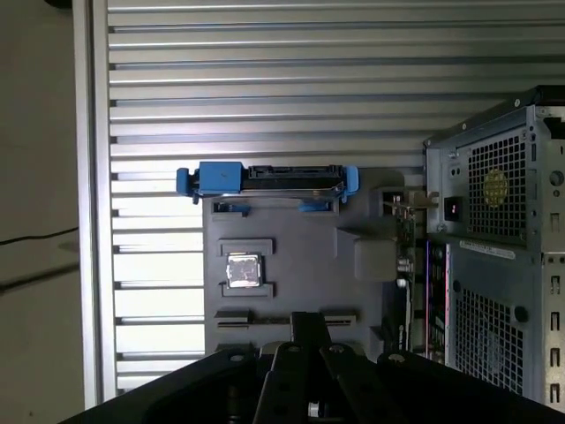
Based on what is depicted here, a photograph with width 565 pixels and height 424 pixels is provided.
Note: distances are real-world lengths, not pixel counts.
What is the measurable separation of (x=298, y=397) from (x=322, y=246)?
0.957ft

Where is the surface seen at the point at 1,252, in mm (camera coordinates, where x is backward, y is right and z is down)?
(-1173, -958, 124)

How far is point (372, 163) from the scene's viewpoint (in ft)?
1.24

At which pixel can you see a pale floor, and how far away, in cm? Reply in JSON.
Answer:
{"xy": [39, 177], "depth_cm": 117.3}

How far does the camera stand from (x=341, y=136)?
37.8 cm

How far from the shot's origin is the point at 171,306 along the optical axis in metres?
0.38

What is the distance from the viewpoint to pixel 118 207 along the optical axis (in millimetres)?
379

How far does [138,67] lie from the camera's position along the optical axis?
1.248 feet

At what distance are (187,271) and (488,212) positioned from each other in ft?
0.97

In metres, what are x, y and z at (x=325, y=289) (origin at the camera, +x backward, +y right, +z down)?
(-0.373, 0.045, 0.078)

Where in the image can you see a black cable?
(35, 238)

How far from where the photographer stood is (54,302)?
3.851ft

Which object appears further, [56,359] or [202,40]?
[56,359]

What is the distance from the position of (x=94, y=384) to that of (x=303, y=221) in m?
0.29

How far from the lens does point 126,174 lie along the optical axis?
37.9 centimetres

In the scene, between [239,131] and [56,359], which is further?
[56,359]

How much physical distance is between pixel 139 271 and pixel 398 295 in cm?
26.8

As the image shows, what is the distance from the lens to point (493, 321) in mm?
257
